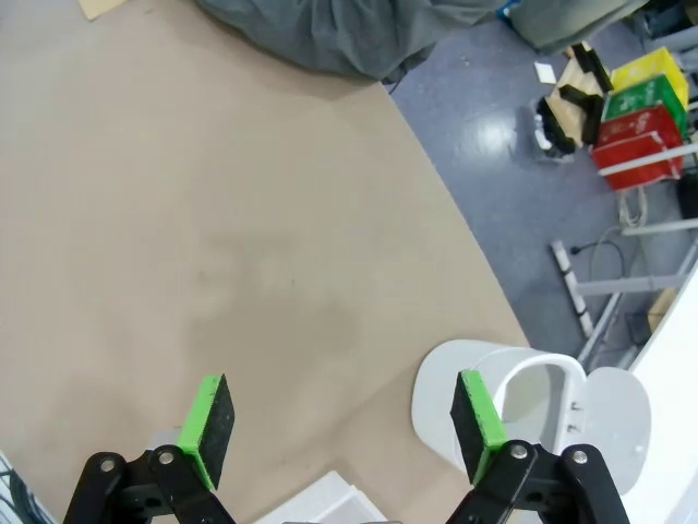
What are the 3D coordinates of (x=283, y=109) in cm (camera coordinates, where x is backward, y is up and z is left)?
(-38.8, 16.7, 7.1)

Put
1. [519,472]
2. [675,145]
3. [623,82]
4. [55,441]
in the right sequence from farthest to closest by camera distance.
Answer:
[623,82] > [675,145] > [55,441] > [519,472]

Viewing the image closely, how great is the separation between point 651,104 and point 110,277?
7.569 ft

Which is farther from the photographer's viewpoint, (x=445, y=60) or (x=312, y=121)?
(x=445, y=60)

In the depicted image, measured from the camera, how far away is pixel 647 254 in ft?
6.40

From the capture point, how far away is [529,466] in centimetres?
8.2

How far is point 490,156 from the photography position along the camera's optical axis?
156.4 cm

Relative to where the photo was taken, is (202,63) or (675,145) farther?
(675,145)

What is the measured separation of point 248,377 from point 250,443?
0.07 meters

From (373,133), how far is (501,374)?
28.1 cm

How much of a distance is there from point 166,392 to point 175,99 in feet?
0.96

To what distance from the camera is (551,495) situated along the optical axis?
3.23 inches

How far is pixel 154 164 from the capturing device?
346mm

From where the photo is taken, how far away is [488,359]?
33.9 cm

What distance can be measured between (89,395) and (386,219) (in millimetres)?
358

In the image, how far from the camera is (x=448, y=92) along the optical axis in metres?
1.51

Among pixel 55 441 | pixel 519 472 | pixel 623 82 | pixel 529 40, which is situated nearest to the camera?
pixel 519 472

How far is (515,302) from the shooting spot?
1580 millimetres

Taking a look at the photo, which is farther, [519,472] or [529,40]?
[529,40]

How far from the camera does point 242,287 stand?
1.211ft

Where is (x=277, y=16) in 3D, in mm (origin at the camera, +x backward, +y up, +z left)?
(-327, 245, 71)

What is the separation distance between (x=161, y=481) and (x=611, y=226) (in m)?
2.30

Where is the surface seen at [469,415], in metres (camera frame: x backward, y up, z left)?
(-0.111, -0.044, -0.036)
